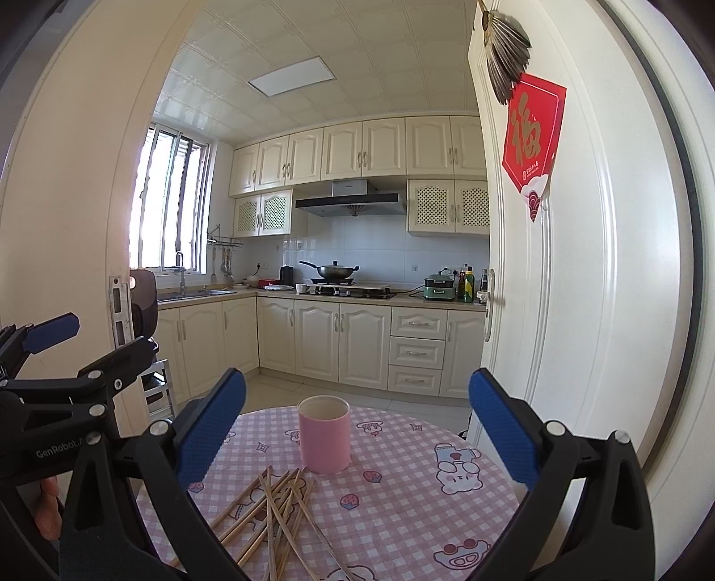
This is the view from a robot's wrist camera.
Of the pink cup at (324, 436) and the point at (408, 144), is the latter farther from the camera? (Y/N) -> Y.
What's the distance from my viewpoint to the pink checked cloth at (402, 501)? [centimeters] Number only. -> 30.1
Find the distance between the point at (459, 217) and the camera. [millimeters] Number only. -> 2016
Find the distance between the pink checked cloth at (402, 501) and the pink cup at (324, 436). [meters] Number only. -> 0.151
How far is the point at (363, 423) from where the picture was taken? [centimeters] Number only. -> 52.6
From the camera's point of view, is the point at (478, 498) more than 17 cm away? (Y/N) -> Y.
